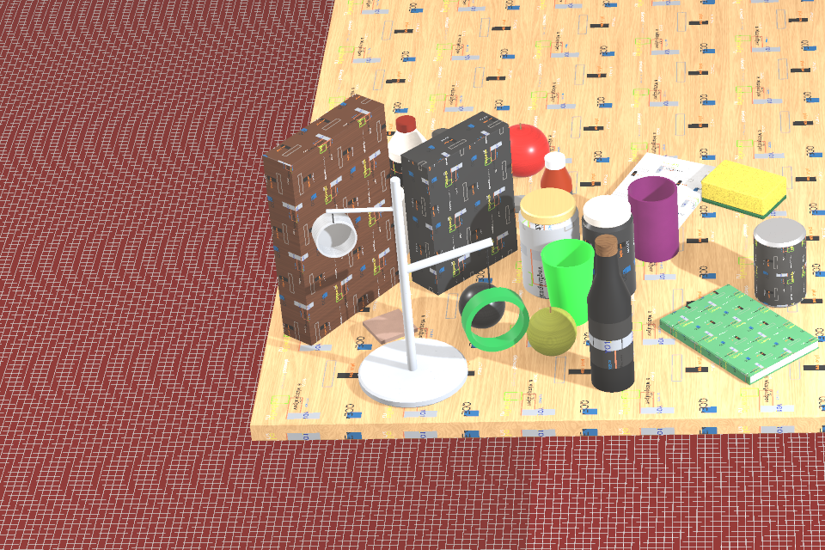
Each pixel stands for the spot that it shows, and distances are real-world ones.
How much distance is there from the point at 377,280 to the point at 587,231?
321 millimetres

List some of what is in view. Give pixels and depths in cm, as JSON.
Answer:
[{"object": "mug", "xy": [654, 218], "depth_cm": 454.3}]

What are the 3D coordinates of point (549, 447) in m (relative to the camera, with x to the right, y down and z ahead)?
(0.245, 0.308, 5.624)

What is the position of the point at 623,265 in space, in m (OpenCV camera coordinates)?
(0.300, -0.014, 4.471)

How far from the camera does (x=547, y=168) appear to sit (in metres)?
4.593

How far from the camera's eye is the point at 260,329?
6.001 metres

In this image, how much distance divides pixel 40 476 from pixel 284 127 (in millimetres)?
1230

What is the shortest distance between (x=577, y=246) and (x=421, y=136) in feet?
1.238

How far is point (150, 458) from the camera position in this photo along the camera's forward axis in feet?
18.658

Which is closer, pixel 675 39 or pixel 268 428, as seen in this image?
pixel 268 428

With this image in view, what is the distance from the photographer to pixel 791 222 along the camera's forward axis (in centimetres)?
444.7

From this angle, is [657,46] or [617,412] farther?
[657,46]

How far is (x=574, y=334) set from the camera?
4389 mm

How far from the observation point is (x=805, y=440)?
5583 mm

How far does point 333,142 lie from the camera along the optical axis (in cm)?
436.6

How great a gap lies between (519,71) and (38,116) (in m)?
1.924

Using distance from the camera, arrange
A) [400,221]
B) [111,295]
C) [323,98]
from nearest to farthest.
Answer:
[400,221] → [323,98] → [111,295]

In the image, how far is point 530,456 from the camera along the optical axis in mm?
5605
